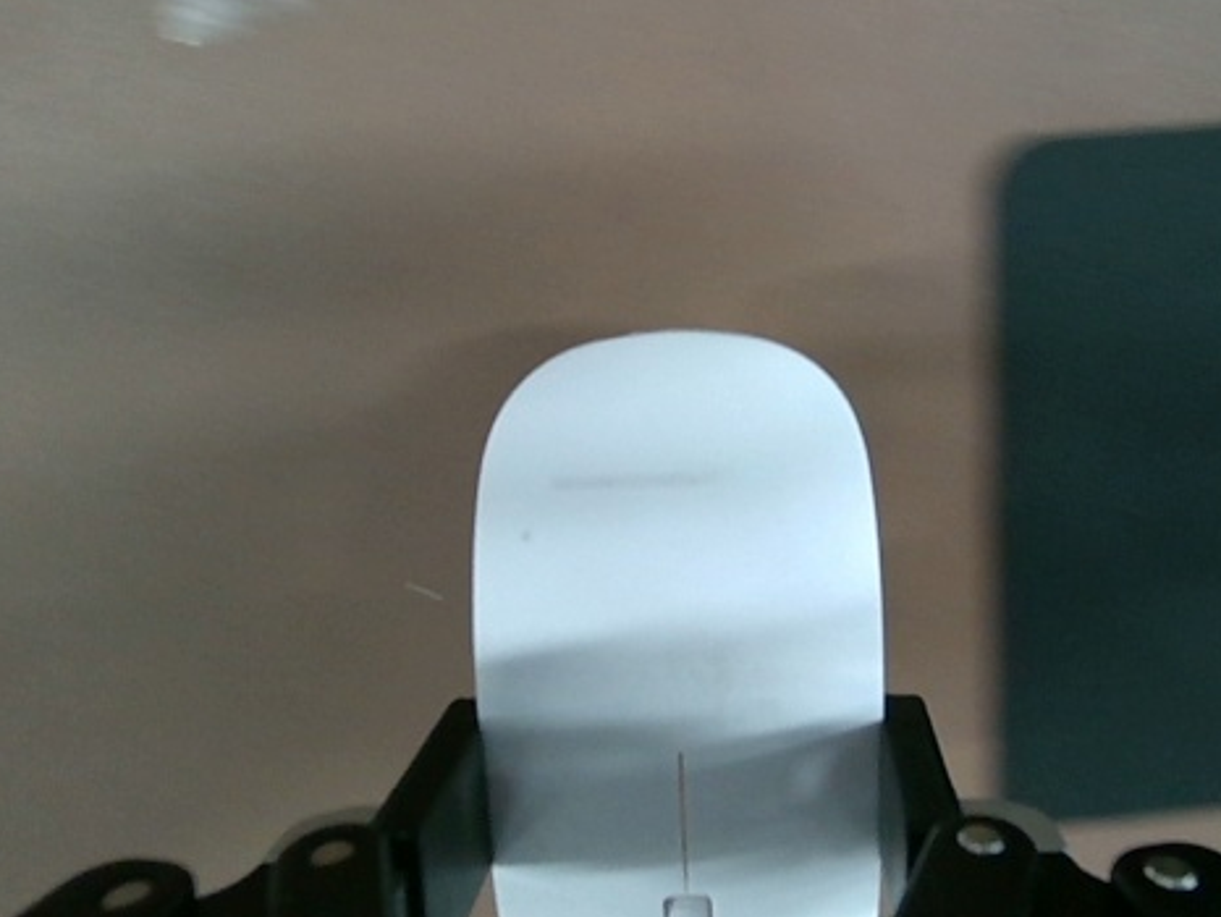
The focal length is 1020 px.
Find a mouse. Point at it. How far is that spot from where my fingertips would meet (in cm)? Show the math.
Where the fingertips would meet: at (688, 743), depth ~ 16.4 cm
Mouse: at (677, 585), depth ~ 14.4 cm
Forward = object depth - fingertip depth = 14.4 - 16.4 = -2.0 cm
Right of the fingertips ~ 0.0 cm
Down from the fingertips ~ -3.0 cm
Distance = sqrt(forward**2 + right**2 + down**2) = sqrt((-2.0)**2 + 0.0**2 + (-3.0)**2) = 3.6 cm
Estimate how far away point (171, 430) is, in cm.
20.7
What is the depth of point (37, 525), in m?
0.212
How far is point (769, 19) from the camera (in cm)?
19.0
